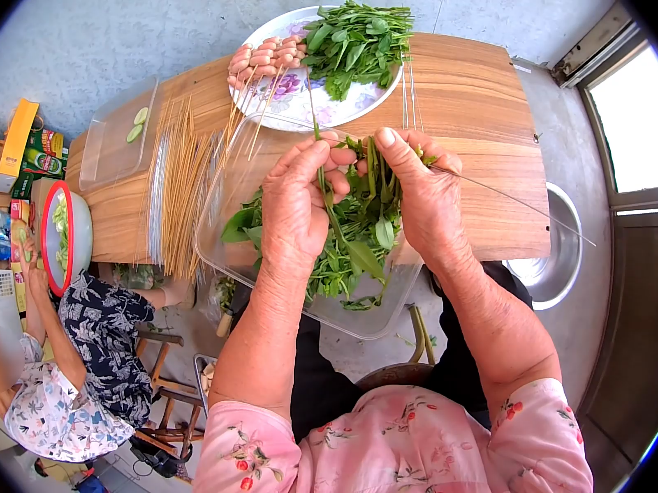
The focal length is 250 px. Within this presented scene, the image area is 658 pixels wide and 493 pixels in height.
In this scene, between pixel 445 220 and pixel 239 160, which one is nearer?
pixel 445 220

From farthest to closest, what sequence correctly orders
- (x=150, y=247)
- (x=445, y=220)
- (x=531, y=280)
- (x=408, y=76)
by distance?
(x=531, y=280) > (x=150, y=247) > (x=408, y=76) > (x=445, y=220)

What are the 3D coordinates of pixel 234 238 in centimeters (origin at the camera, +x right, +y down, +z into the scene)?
(-15.4, -1.3, 39.6)

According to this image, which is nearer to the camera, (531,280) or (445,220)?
(445,220)

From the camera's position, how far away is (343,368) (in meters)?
0.747

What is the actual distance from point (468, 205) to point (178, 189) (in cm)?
57.1

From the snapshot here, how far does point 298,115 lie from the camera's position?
0.424 metres

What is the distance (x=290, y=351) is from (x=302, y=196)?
0.161 metres

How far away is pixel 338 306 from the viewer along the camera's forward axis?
0.413m

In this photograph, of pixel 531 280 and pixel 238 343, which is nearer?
pixel 238 343

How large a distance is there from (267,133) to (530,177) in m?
0.518

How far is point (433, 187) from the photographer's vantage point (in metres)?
0.178

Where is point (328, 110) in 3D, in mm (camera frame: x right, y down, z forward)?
(1, -248, 416)

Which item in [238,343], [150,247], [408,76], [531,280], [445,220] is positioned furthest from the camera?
[531,280]

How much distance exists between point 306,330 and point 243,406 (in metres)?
0.177

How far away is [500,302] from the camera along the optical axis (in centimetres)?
19.7

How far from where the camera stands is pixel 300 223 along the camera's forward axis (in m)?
0.221

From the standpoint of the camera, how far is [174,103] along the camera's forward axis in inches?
18.39

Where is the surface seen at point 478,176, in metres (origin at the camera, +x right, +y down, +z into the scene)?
(0.274, -0.127, 0.389)

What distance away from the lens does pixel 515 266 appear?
649 millimetres

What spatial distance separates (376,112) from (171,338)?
3.464ft

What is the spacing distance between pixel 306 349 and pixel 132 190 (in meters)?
0.576

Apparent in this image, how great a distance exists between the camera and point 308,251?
0.234m
